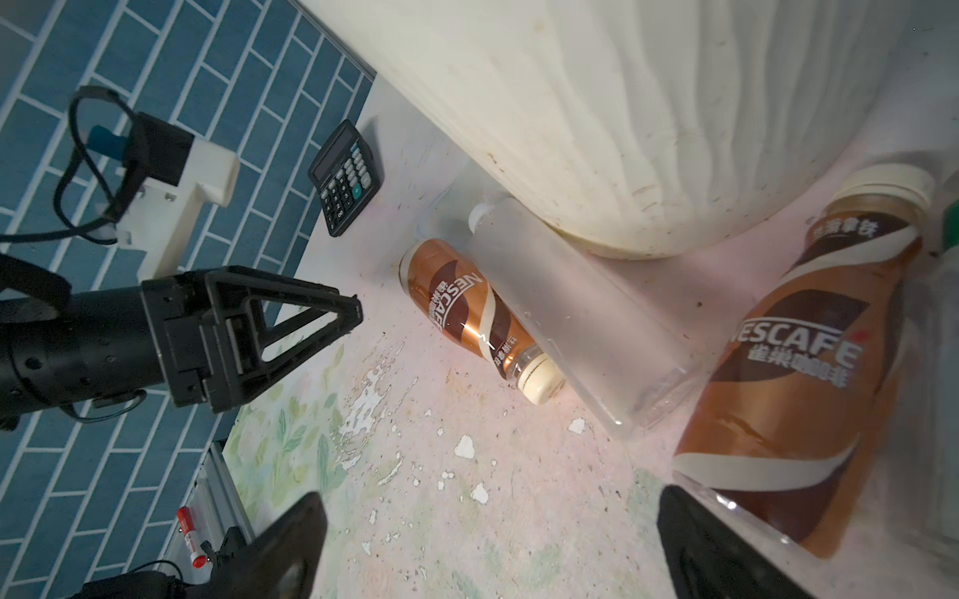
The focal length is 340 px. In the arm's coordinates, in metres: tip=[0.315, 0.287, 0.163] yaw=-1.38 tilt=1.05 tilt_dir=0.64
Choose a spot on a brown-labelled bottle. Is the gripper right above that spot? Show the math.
Brown-labelled bottle: at (467, 311)
Going straight down, the gripper lands at: (633, 490)
Gap right in the image ≈ -0.084 m
Gap up in the image ≈ 0.114 m
Image right, in the arm's axes = (cos(yaw), sin(yaw)) = (cos(-1.38), sin(-1.38)) = (0.190, -0.982)
Image up, in the arm's axes = (-sin(yaw), cos(yaw)) = (0.982, 0.190)
Move = gap right × image right + gap up × image up = -0.084 × (0.190, -0.982) + 0.114 × (0.982, 0.190) = (0.096, 0.104) m
Target = tip + move = (0.315, 0.287) + (0.096, 0.104) = (0.411, 0.391) m
Distance to move = √(0.096² + 0.104²) = 0.142 m
Lined up (within 0.02 m)? 0.142 ≥ 0.02, so no
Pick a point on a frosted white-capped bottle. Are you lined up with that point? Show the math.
Frosted white-capped bottle: at (561, 311)
Going straight down, the gripper lands at: (633, 490)
Gap right in the image ≈ -0.009 m
Gap up in the image ≈ 0.091 m
Image right, in the arm's axes = (cos(yaw), sin(yaw)) = (cos(-1.38), sin(-1.38)) = (0.190, -0.982)
Image up, in the arm's axes = (-sin(yaw), cos(yaw)) = (0.982, 0.190)
Move = gap right × image right + gap up × image up = -0.009 × (0.190, -0.982) + 0.091 × (0.982, 0.190) = (0.088, 0.026) m
Target = tip + move = (0.315, 0.287) + (0.088, 0.026) = (0.403, 0.313) m
Distance to move = √(0.088² + 0.026²) = 0.092 m
Lined up (within 0.02 m)? 0.092 ≥ 0.02, so no
